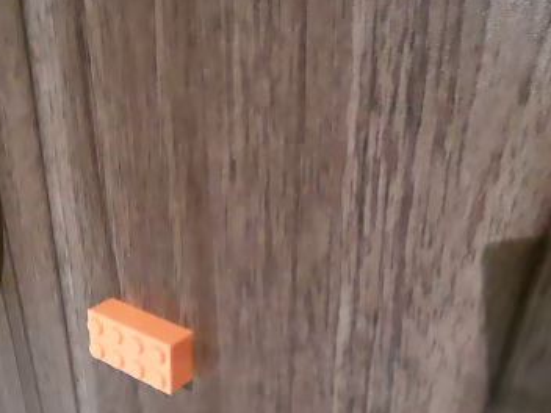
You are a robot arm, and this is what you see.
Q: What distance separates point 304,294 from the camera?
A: 131 mm.
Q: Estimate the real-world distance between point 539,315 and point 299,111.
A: 63 mm.
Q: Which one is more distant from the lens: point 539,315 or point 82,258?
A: Point 82,258.
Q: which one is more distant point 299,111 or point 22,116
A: Point 22,116.
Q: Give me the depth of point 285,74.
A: 122 mm.
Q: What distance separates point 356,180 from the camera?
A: 118 mm.
